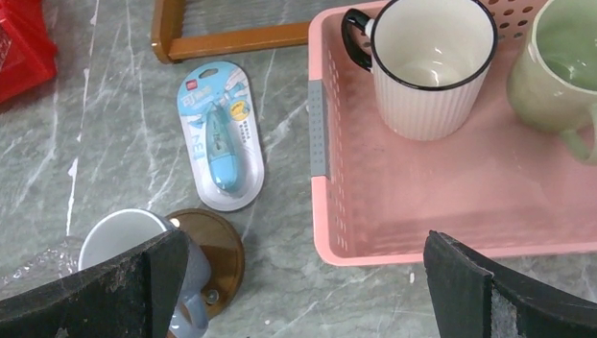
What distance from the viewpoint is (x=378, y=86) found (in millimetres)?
332

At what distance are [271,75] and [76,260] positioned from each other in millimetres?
262

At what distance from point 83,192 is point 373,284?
312mm

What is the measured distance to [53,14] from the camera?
54.5 cm

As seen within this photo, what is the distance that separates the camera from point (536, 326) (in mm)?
69

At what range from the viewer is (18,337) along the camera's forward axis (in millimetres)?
68

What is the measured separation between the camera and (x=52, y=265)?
409 millimetres

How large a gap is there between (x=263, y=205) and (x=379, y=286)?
129mm

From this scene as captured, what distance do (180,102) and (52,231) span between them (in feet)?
0.615

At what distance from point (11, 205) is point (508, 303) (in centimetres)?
51.7

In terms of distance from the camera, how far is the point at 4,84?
47.0 cm

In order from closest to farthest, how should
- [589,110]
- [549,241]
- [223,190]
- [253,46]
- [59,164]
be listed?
1. [589,110]
2. [549,241]
3. [223,190]
4. [253,46]
5. [59,164]

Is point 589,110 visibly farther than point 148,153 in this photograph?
No

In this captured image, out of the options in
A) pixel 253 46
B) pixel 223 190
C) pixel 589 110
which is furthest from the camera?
pixel 253 46

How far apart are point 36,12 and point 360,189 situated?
45.0cm

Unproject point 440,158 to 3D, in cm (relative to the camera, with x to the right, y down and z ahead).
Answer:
(12.5, -0.9, 36.2)

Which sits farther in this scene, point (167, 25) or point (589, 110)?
point (167, 25)

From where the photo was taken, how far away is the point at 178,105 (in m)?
0.449

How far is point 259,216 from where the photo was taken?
0.388 metres

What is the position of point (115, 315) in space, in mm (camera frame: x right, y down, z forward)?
(-43, 35, 99)

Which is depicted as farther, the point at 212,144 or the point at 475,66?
the point at 212,144

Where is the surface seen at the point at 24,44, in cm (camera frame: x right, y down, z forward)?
(-28.6, -12.9, 45.4)

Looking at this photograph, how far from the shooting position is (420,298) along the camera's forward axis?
331 mm
